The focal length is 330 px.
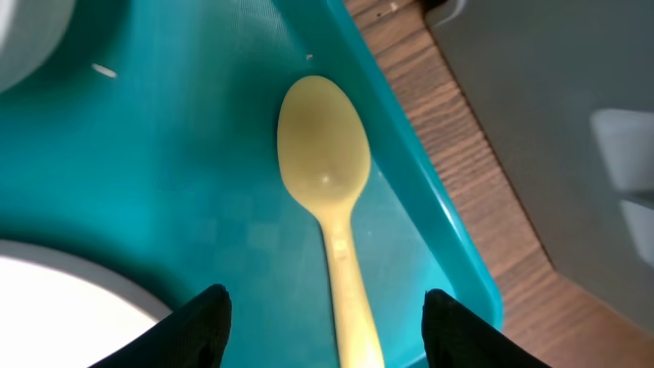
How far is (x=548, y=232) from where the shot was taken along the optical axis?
0.147m

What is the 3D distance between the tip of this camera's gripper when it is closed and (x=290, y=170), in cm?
4.8

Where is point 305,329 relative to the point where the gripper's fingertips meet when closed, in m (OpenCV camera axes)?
(-0.010, 0.036, 0.065)

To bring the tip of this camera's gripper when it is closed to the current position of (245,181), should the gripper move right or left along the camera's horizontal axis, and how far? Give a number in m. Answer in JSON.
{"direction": "left", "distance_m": 0.031}

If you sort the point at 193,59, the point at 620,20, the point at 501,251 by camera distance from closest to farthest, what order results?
the point at 620,20 < the point at 193,59 < the point at 501,251

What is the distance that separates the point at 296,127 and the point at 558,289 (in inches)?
6.61

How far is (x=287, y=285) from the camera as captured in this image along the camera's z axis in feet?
0.489

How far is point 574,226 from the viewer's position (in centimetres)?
12.4

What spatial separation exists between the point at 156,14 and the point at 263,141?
52 mm

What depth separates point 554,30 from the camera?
2.93 inches

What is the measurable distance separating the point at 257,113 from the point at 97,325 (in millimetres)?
116

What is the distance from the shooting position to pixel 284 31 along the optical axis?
11.2 cm

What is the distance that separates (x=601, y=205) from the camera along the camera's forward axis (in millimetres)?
102

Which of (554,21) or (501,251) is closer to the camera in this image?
(554,21)

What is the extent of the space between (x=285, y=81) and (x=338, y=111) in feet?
0.072

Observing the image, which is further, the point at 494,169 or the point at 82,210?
the point at 494,169

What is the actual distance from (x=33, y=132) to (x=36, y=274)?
0.177ft

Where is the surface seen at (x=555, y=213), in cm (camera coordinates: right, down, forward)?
(9.0, 1.1, 13.1)

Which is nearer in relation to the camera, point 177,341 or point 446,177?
point 177,341

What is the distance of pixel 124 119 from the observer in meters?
0.115

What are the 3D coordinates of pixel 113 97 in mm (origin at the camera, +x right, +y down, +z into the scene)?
(-73, -30, 111)

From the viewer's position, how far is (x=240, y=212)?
0.133 metres

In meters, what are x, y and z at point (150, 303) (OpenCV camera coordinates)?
(-0.071, 0.048, 0.132)

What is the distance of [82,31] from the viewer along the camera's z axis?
0.103 meters

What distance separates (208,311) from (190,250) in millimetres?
64

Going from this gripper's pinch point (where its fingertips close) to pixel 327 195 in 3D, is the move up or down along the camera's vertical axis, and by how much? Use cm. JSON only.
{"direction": "up", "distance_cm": 3.0}

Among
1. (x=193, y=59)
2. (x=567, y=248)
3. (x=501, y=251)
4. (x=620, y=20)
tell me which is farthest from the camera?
(x=501, y=251)
